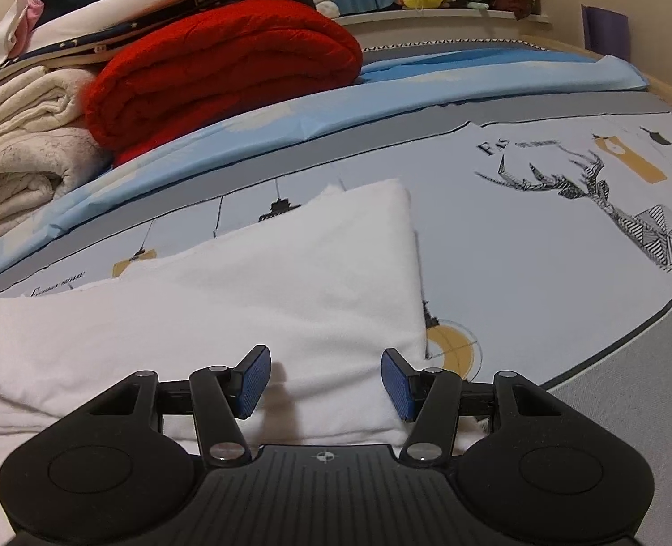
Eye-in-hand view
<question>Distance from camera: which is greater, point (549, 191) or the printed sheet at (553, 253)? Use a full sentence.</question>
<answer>Of the two, point (549, 191) and the printed sheet at (553, 253), the farther is point (549, 191).</answer>
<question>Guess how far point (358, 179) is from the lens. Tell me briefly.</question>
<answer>Point (358, 179) lies at roughly 13.2in from the camera.</answer>
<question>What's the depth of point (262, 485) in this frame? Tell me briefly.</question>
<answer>Looking through the camera, point (262, 485) is about 1.9in away.</answer>
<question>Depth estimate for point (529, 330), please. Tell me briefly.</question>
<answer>The estimated depth of point (529, 330) from the camera is 6.8in.</answer>
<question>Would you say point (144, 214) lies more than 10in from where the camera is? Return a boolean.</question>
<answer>True</answer>
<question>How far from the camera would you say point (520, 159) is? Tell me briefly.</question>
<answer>In camera coordinates, point (520, 159) has a depth of 12.1in.</answer>
